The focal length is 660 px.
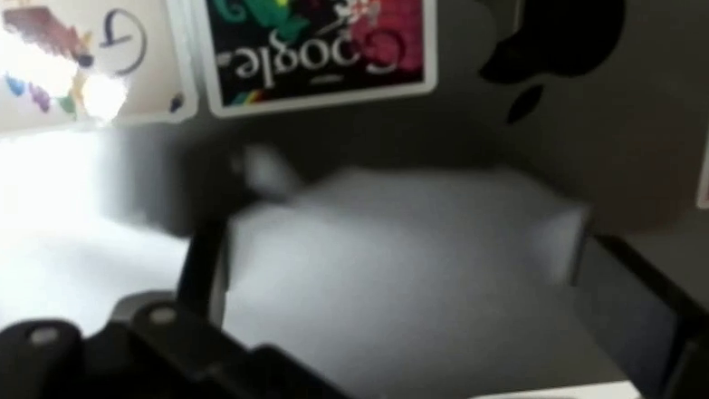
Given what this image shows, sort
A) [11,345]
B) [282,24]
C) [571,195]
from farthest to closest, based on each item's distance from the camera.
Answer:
[571,195], [282,24], [11,345]

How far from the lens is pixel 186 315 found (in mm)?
113

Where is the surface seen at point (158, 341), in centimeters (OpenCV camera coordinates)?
(-3.2, 2.3, 10.5)

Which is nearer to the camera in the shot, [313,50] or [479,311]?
[313,50]

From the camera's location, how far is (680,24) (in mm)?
146

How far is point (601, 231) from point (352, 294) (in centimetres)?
6.4

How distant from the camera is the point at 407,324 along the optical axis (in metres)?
0.18

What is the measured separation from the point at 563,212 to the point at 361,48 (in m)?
0.07

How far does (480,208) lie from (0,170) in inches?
4.42

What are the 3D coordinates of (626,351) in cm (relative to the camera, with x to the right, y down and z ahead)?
(5.6, 3.1, 14.6)

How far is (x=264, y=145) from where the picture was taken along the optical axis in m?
0.15

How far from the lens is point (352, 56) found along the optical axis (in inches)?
5.50

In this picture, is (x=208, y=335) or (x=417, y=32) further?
(x=417, y=32)

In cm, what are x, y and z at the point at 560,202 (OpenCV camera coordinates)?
(4.9, 0.1, 16.6)

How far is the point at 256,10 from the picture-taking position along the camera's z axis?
0.432ft

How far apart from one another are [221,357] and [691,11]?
11.8 centimetres

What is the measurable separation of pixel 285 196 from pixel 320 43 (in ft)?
0.12

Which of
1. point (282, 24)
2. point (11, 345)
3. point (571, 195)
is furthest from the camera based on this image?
point (571, 195)

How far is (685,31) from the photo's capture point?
5.78 inches

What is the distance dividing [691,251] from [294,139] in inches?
4.19

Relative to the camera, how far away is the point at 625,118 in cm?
15.6

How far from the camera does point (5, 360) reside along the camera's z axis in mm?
96

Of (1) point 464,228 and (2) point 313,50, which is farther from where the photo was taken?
(1) point 464,228
